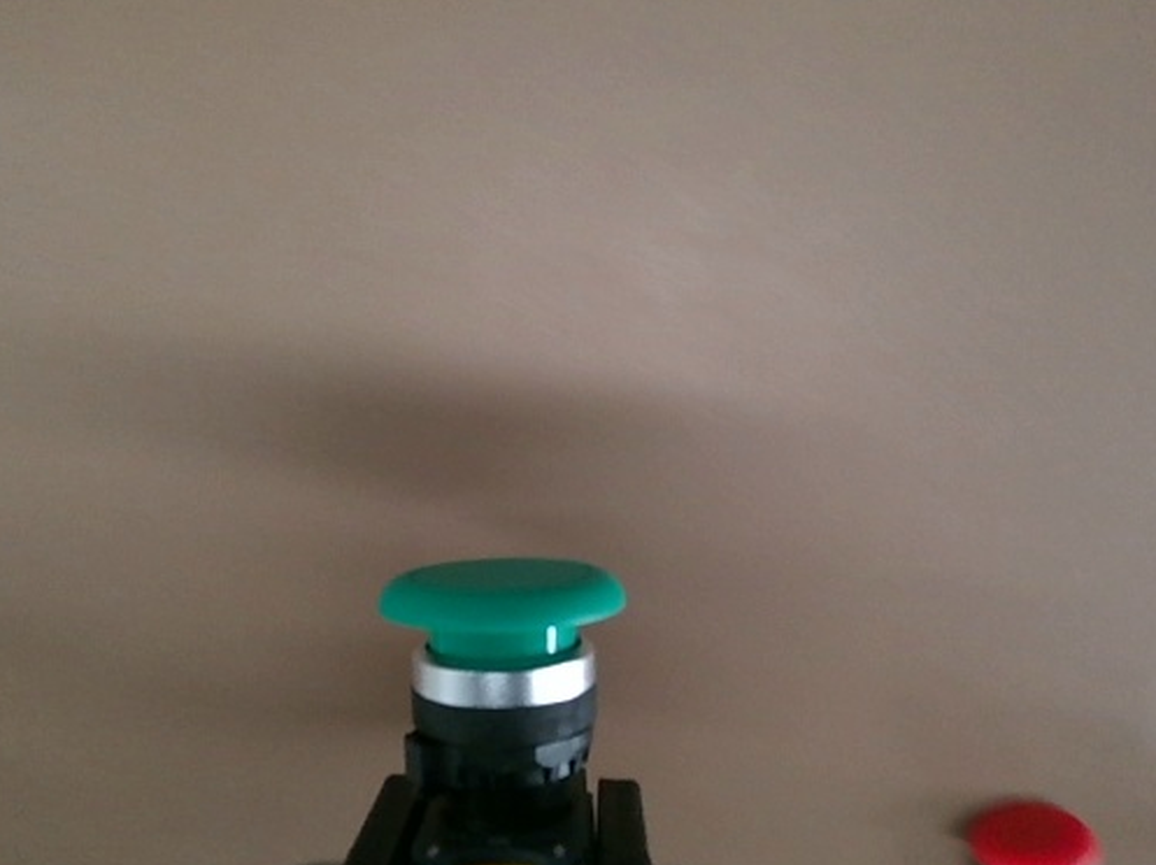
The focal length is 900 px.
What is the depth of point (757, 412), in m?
0.29
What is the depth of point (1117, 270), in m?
0.28
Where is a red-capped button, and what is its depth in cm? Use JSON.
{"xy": [1026, 842], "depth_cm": 29.7}
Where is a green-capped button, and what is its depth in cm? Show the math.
Position in the image: (494, 615)
Endpoints: (382, 613), (617, 613)
Size in pixels = 617 - 382 = 235 px
Actual size ≈ 3.8 cm
Depth = focal length * actual size / size in pixels = 900 * 3.8 / 235 = 14.6 cm
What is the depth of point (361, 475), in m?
0.29
